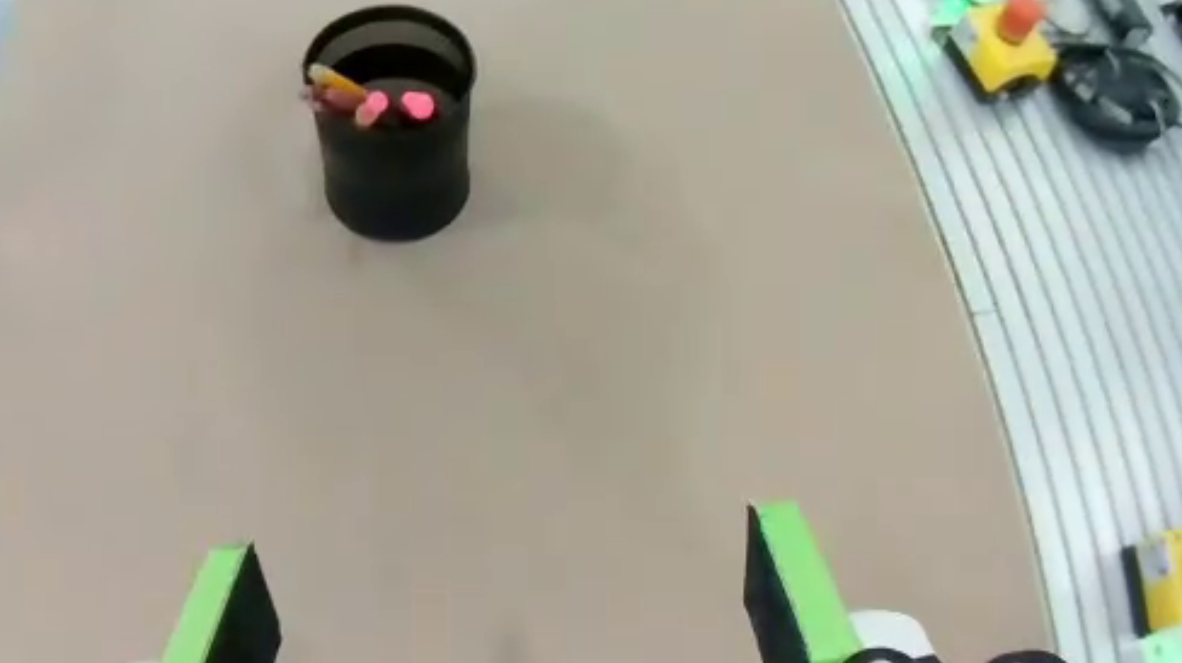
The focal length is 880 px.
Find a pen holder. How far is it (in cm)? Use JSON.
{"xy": [393, 153], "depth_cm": 40.3}
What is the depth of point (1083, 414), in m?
0.598
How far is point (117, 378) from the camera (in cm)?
43.1
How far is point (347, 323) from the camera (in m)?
0.453
